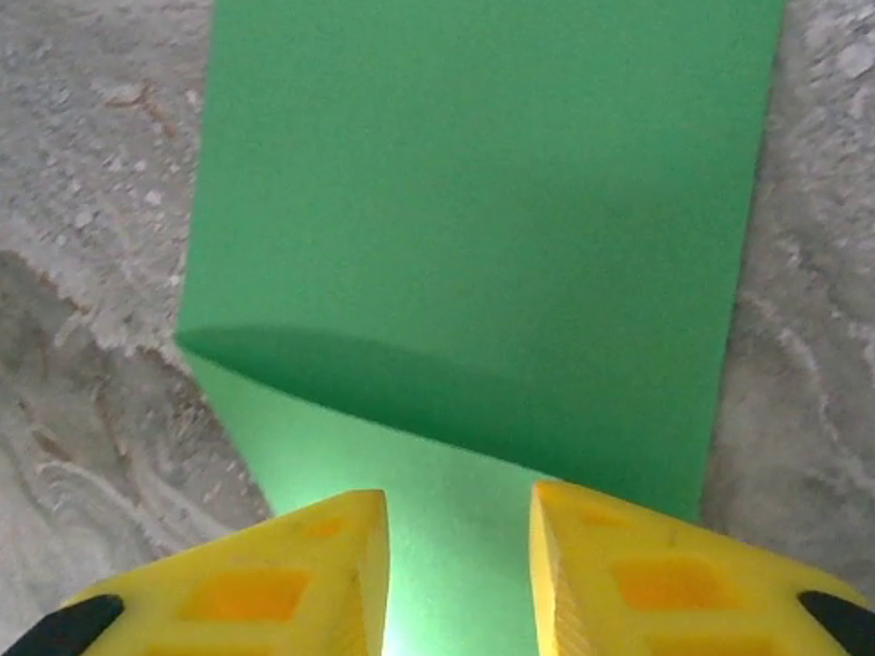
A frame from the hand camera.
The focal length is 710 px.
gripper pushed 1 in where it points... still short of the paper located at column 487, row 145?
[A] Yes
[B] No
[A] Yes
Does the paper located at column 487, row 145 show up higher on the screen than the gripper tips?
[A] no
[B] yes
[B] yes
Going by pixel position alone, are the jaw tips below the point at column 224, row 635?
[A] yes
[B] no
[B] no
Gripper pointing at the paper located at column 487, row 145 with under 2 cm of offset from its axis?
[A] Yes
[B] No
[B] No
